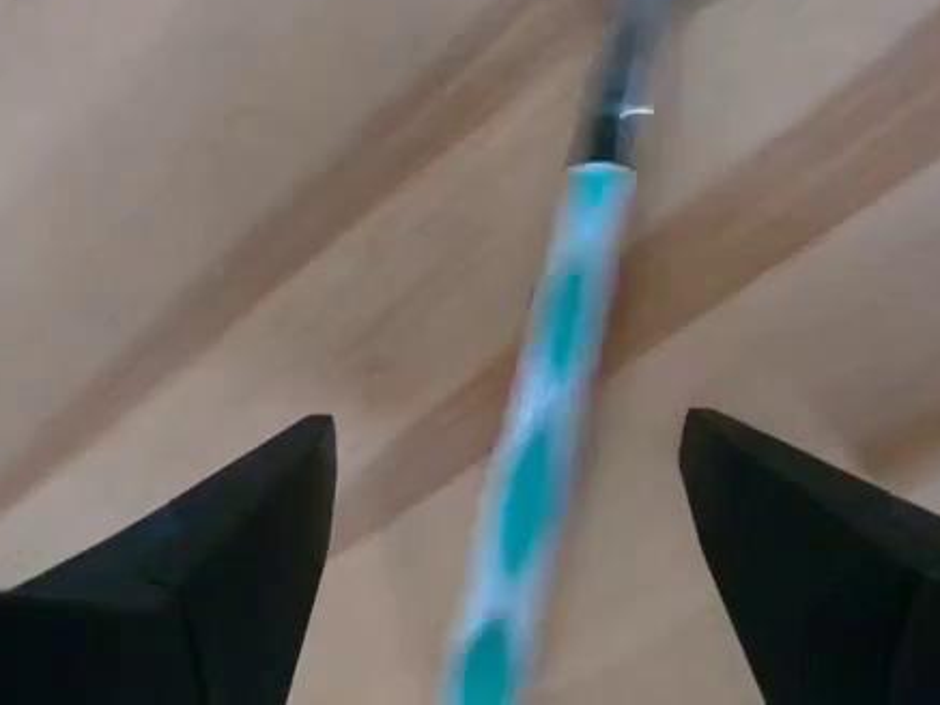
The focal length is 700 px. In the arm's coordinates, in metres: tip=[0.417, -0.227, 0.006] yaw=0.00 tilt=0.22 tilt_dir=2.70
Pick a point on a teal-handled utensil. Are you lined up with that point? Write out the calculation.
Teal-handled utensil: at (549, 405)
Where the gripper would land: (512, 431)
Gap right in the image: about 0.006 m
Gap up in the image: about 0.005 m
Image right, in the arm's axes = (cos(yaw), sin(yaw)) = (cos(0.00), sin(0.00)) = (1.000, 0.000)
Image up, in the arm's axes = (-sin(yaw), cos(yaw)) = (0.000, 1.000)
Move = gap right * image right + gap up * image up = 0.006 * (1.000, 0.000) + 0.005 * (0.000, 1.000) = (0.006, 0.005) m
Target = tip + move = (0.417, -0.227) + (0.006, 0.005) = (0.423, -0.222) m
Distance to move = sqrt(0.006^2 + 0.005^2) = 0.008 m
Lined up (within 0.02 m)? 0.008 < 0.02, so yes
